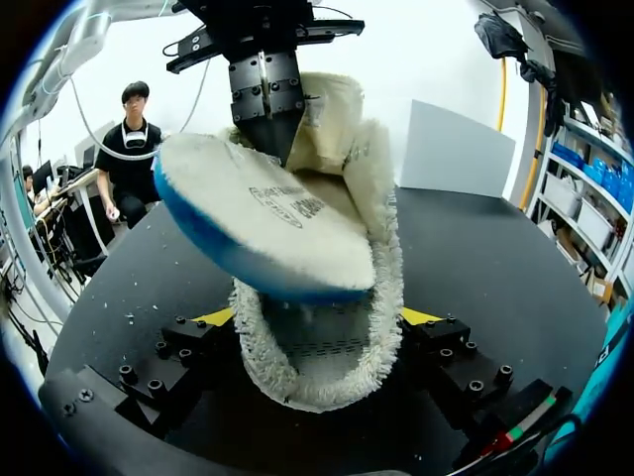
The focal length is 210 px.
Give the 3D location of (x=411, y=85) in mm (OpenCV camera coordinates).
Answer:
(645, -1011, 1046)

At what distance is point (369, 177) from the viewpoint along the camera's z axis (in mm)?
94

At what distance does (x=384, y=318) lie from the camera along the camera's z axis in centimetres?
7.7

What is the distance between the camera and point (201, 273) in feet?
0.471

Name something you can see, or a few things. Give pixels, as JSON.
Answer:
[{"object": "blue underside", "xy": [213, 239]}]

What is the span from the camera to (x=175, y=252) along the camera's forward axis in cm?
16.1

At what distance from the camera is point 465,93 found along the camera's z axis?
1025 mm

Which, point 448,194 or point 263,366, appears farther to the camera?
point 448,194

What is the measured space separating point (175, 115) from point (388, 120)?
1.608 metres

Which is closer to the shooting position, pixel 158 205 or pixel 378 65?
pixel 158 205

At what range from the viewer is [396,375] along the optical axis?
8.8 cm

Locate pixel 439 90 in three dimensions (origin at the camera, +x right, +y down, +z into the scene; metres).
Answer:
(0.884, -1.036, 1.045)

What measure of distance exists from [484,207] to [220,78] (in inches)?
62.49

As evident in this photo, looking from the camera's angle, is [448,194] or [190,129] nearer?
[448,194]

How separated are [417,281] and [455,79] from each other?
1725mm

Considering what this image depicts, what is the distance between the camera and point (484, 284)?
136mm

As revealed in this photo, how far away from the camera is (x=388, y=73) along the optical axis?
1.012 meters

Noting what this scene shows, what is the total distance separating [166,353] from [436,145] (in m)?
0.369
